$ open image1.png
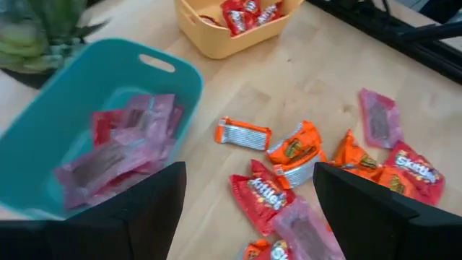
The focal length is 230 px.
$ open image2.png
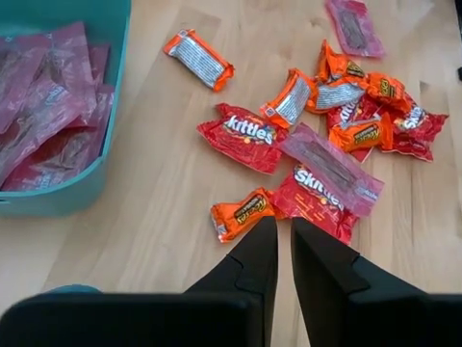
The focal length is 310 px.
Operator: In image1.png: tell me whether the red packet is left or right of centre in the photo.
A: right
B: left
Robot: B
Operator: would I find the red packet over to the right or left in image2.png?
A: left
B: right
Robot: B
